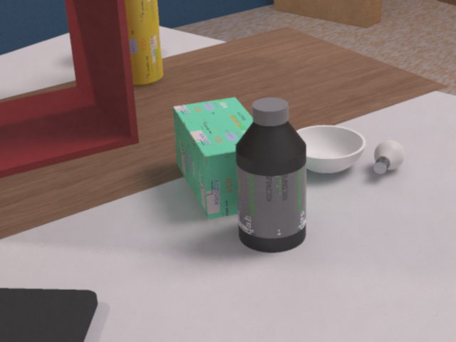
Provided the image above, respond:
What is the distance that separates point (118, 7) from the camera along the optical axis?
821 mm

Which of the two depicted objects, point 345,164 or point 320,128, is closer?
point 345,164

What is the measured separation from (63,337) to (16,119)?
0.433 metres

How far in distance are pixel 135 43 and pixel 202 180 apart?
1.130 feet

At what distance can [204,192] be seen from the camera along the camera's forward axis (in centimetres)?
73.7

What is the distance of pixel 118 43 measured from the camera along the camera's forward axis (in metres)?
0.847

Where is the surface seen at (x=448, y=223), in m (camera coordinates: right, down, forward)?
(0.201, 0.048, 0.721)

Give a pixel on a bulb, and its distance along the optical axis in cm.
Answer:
(387, 156), 79.5 cm

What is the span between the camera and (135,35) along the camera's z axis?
1012mm

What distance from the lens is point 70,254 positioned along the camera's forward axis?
2.294 ft

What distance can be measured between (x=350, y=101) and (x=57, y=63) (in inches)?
17.26

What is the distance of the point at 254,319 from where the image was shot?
60.9cm

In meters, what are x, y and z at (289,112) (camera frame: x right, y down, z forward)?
(0.074, -0.071, 0.958)

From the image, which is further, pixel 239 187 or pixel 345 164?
pixel 345 164

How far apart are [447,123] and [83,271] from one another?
46.7 cm

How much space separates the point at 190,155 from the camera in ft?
2.523

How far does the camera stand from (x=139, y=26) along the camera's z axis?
100.8cm

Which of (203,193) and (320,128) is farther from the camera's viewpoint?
(320,128)

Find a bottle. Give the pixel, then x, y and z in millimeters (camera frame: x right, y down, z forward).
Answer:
(271, 180), at (36, 8, 656)
